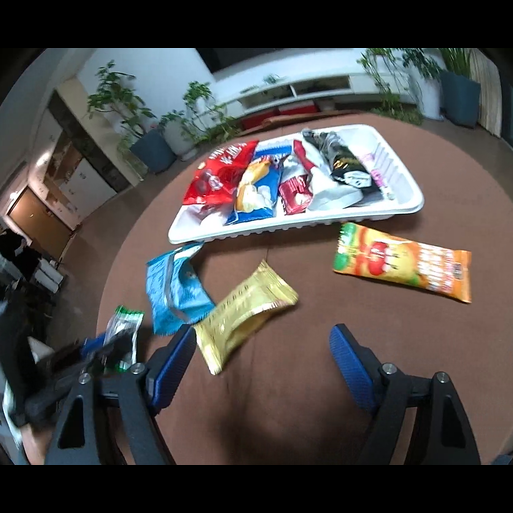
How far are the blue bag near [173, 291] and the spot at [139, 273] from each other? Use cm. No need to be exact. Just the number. 14
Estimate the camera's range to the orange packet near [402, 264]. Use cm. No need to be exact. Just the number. 13
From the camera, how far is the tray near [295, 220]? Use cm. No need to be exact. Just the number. 17
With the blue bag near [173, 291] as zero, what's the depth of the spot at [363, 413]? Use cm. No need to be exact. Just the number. -9
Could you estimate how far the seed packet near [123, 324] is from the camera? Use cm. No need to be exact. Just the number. 17
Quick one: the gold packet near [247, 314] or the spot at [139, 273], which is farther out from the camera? spot at [139, 273]
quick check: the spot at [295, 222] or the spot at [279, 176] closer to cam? spot at [295, 222]
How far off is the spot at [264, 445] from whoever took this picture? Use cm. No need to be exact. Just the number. 10
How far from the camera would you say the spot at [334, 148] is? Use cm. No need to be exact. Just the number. 19
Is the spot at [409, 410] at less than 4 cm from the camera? nope
